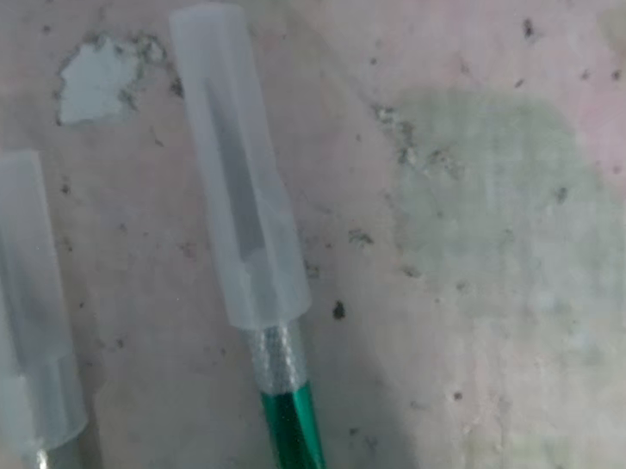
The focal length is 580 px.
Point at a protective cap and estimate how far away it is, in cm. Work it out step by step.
Location: (248, 211)
Edge pixels: (204, 4), (273, 326)
Apparent size = √((273 - 204)² + (326 - 4)²) = 329 px
Real size ≈ 4.5 cm
Depth = focal length · real size / apparent size = 580 · 4.5 / 329 = 7.9 cm
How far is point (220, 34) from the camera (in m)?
0.078
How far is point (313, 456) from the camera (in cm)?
9.3
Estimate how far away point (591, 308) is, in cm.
9.0
